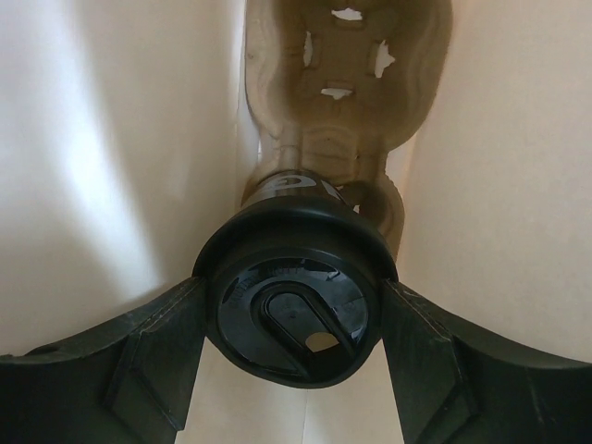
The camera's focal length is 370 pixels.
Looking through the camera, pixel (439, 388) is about 8 cm away.
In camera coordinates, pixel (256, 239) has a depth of 13 cm.
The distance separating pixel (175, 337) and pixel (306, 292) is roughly 5 cm.
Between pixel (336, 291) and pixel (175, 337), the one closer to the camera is pixel (175, 337).
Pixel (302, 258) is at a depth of 13 cm.
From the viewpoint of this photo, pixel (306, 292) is 13 cm away.
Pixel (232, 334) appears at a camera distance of 15 cm.
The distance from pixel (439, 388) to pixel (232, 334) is 9 cm.
